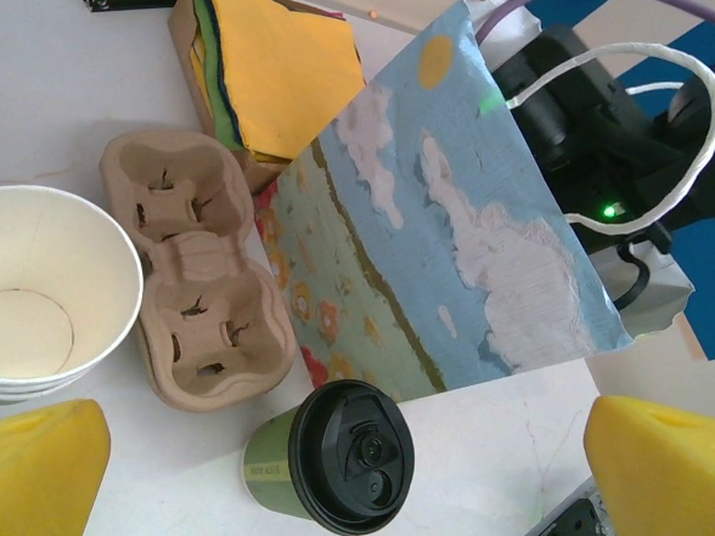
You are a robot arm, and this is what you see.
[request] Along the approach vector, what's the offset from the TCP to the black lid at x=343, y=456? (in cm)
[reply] 12.4 centimeters
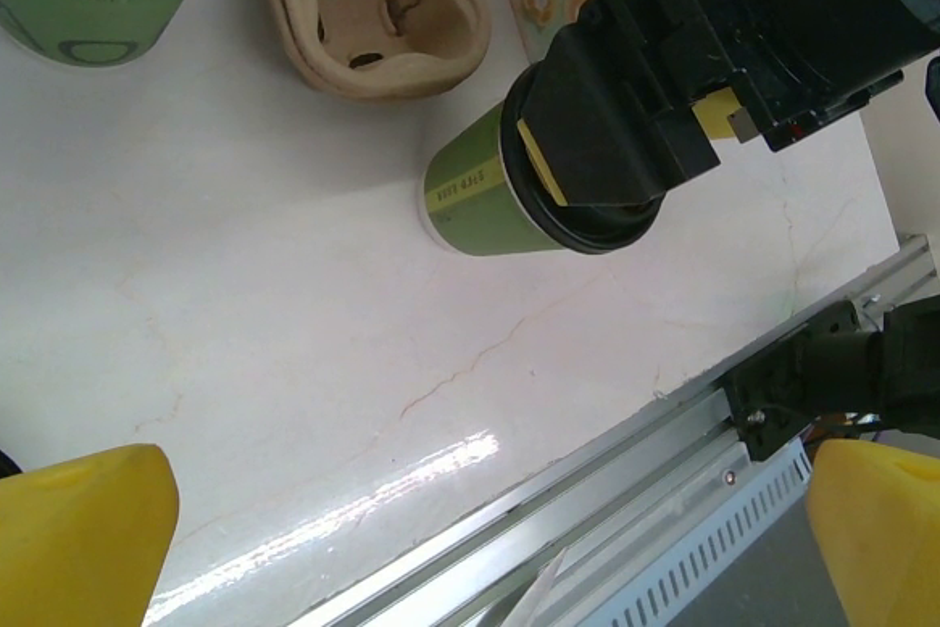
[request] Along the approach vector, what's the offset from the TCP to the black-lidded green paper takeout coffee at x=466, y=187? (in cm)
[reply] 19.9 centimeters
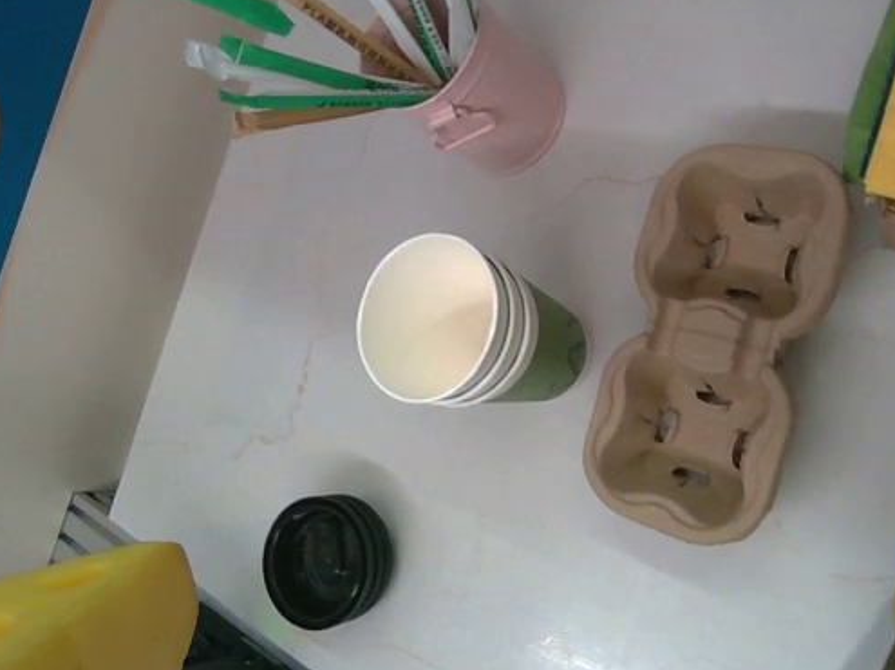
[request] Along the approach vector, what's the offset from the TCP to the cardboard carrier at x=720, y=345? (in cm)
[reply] 25.9 centimeters
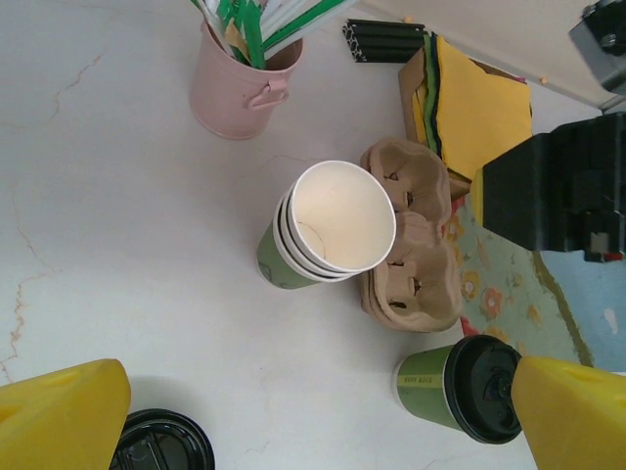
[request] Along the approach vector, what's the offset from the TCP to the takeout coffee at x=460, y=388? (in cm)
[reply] 16.1 centimeters
